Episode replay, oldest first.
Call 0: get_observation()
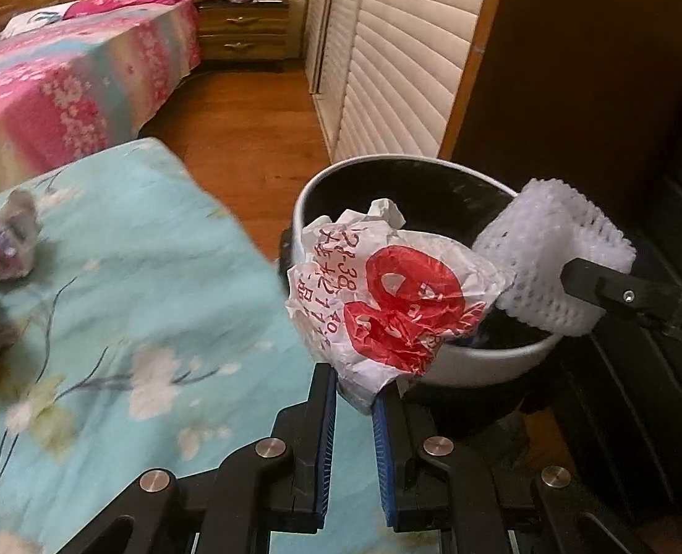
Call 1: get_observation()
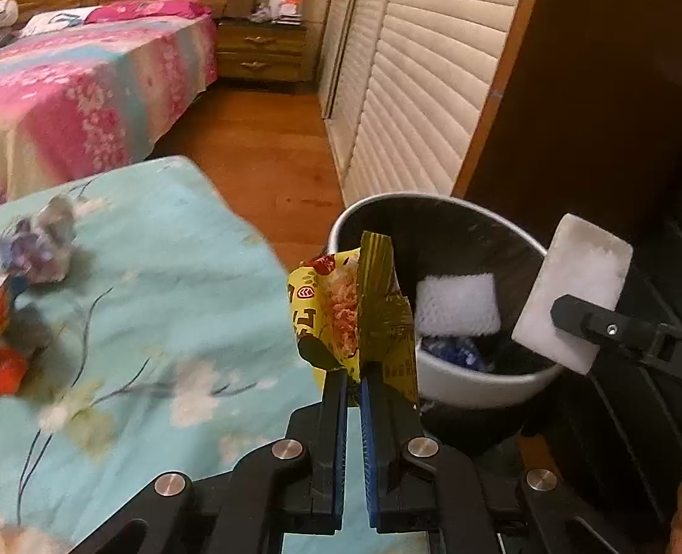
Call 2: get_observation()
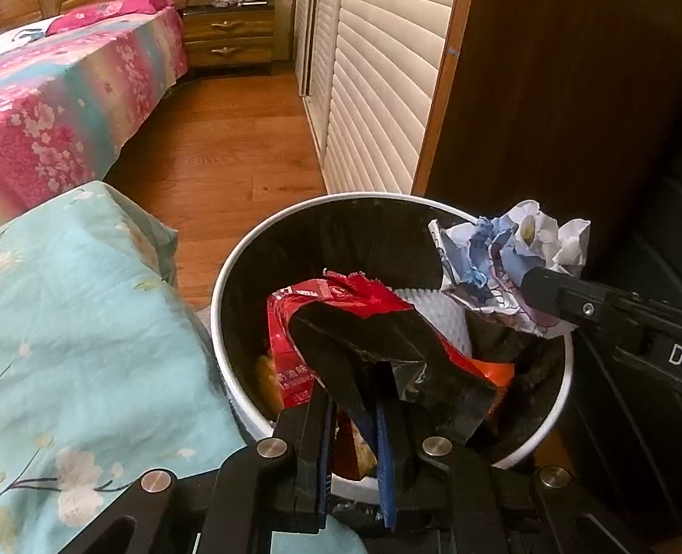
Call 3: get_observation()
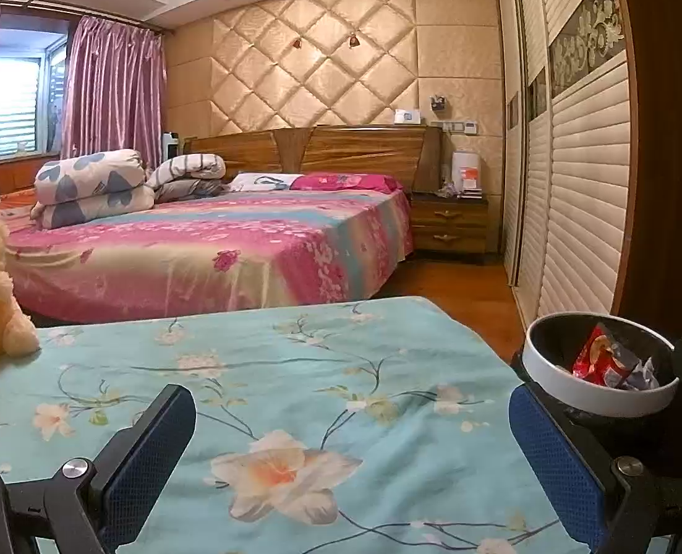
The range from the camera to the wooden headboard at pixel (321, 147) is two hundred sixty-five centimetres.
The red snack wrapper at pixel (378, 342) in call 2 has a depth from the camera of ten centimetres.
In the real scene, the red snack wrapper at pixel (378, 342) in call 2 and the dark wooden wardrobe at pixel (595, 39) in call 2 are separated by forty-two centimetres, point to point.
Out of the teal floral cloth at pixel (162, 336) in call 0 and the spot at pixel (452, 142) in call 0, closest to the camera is the teal floral cloth at pixel (162, 336) in call 0.
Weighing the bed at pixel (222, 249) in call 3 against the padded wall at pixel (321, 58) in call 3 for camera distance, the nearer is the bed.
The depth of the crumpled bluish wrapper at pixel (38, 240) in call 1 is twenty centimetres.
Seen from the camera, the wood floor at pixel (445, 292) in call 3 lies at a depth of one hundred ninety-five centimetres.
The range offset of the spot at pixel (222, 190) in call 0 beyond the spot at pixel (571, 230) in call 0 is one hundred centimetres.
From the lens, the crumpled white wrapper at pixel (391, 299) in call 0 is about ten centimetres away.
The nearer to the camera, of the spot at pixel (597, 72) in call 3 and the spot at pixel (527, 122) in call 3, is the spot at pixel (597, 72) in call 3.
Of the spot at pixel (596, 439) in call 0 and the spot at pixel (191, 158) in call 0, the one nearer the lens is the spot at pixel (596, 439) in call 0.
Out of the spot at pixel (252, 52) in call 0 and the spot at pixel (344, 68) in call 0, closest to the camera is the spot at pixel (344, 68) in call 0.
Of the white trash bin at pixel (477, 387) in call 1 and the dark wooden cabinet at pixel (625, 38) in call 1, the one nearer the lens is the white trash bin.
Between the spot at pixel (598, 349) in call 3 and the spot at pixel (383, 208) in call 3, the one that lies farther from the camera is the spot at pixel (383, 208) in call 3.
